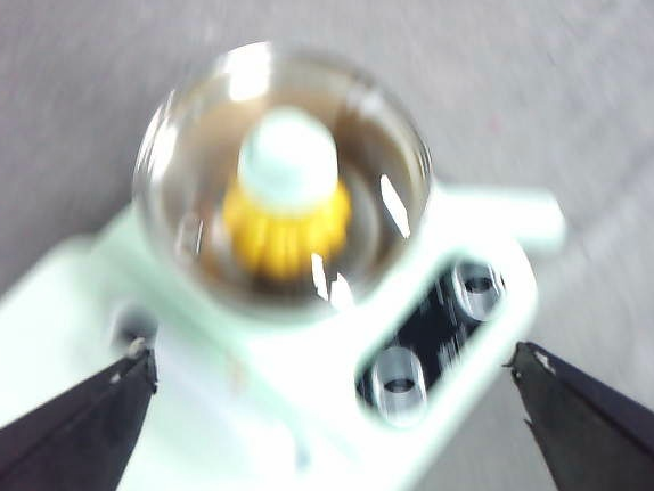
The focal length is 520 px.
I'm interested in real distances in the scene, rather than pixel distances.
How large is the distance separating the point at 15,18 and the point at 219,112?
31.7 cm

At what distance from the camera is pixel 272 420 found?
263 mm

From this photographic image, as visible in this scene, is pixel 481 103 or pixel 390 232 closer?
pixel 390 232

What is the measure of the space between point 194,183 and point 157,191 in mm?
19

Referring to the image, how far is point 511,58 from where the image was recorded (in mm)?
469

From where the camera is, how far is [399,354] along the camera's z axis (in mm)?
331

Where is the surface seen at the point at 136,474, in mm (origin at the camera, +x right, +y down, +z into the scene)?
(-104, 125, 288)

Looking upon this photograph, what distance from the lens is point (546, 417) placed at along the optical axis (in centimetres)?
10.6

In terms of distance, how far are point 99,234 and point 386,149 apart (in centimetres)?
25.3

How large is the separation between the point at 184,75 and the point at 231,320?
23.6 centimetres

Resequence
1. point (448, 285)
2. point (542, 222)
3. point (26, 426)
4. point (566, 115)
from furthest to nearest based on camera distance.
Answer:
point (566, 115)
point (448, 285)
point (542, 222)
point (26, 426)

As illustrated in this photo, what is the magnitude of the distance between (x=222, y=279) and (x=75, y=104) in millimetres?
278

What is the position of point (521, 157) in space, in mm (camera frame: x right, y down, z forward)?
(168, -76, 443)

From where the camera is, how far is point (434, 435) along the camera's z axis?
327 mm

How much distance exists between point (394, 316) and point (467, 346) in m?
0.05

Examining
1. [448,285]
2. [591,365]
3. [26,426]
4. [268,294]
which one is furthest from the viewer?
[591,365]

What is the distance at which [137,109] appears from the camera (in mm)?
442

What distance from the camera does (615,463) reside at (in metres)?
0.08

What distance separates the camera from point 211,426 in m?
0.29

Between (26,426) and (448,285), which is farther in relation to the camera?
(448,285)

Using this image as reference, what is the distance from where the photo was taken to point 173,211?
26.8cm

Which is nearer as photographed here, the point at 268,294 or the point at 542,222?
the point at 268,294

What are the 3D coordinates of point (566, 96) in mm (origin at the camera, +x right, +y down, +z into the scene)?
(215, -134, 460)
